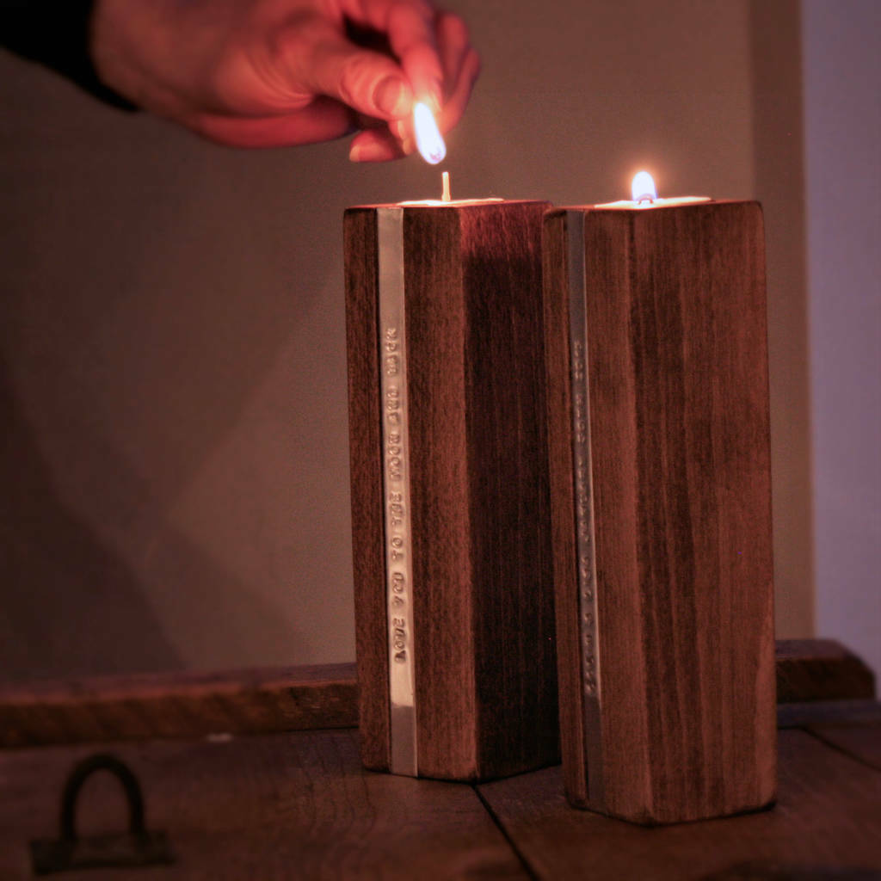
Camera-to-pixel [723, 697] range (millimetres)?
666 mm
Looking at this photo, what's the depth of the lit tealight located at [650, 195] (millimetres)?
684 mm
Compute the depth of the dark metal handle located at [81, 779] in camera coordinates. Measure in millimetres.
655 mm
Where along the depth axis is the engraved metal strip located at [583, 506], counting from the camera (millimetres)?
668 mm
